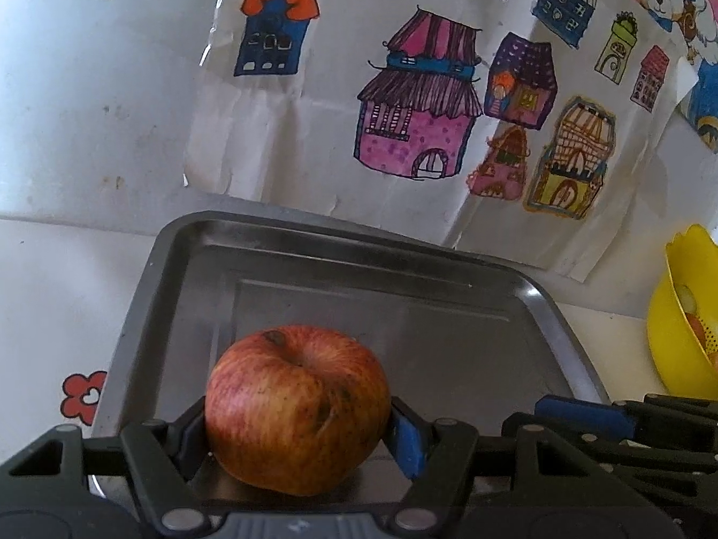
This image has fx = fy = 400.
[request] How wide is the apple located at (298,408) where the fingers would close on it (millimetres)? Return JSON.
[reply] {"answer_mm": 60}
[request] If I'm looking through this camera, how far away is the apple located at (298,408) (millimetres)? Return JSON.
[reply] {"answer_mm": 111}
